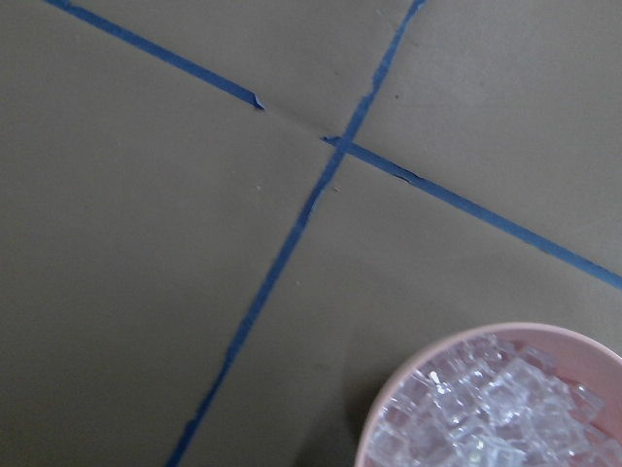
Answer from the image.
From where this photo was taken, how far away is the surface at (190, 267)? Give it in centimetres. Roughly 36.7 centimetres from the viewpoint.
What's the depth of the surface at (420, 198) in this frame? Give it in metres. Roughly 0.377 metres from the viewpoint.
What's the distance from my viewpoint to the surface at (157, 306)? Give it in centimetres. About 36.4 centimetres from the camera.
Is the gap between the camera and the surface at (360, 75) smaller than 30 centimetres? no
